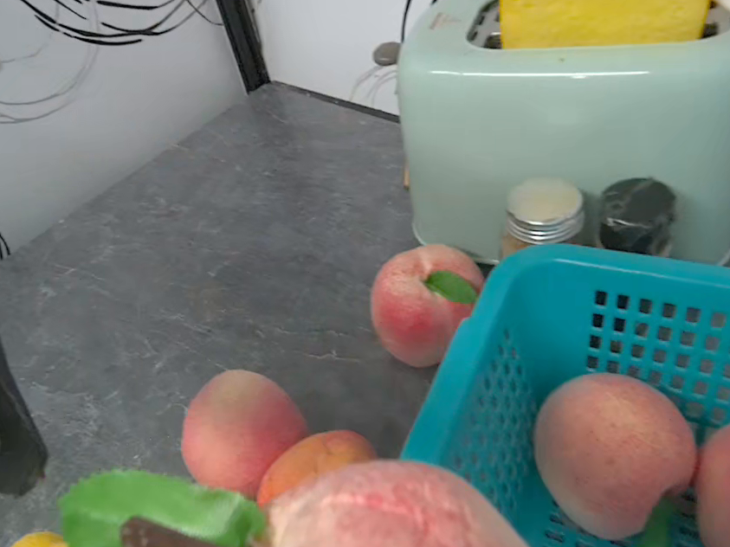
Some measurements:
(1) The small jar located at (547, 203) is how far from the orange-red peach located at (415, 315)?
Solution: 100 millimetres
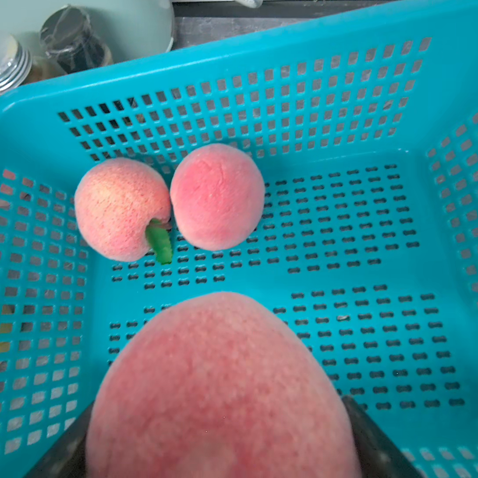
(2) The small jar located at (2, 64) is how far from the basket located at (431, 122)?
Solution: 309 millimetres
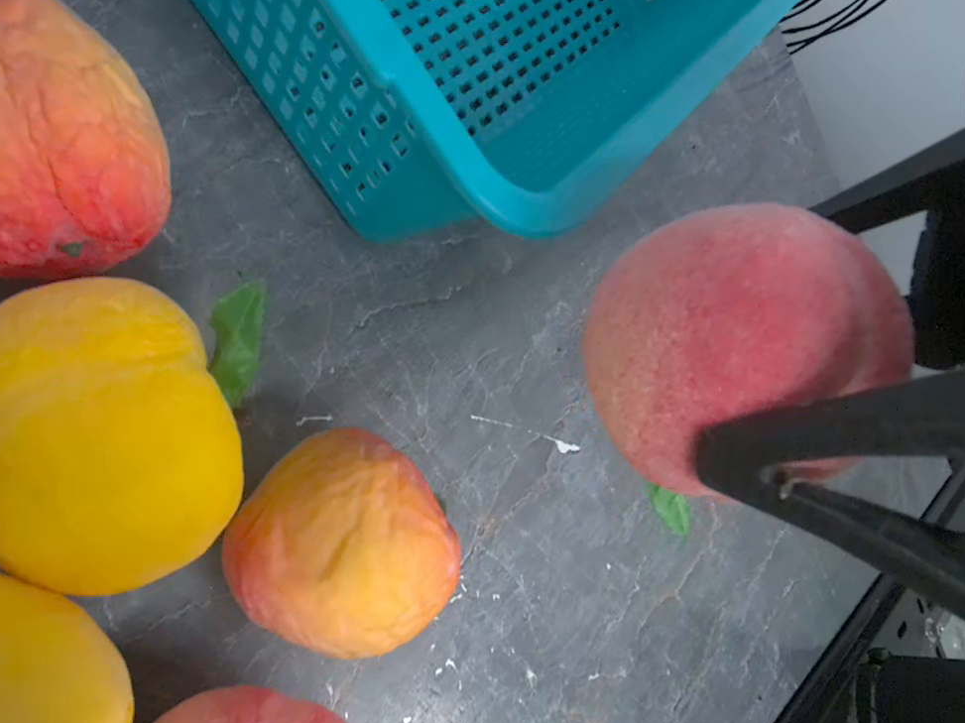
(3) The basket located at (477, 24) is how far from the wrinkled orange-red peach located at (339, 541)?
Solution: 283 millimetres
